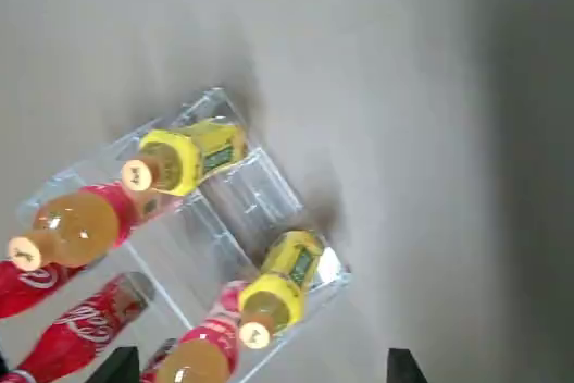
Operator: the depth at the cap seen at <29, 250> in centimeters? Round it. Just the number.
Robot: 33
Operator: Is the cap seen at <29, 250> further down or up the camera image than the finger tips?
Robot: up
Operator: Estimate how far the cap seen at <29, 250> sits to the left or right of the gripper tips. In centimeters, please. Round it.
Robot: 20 to the left
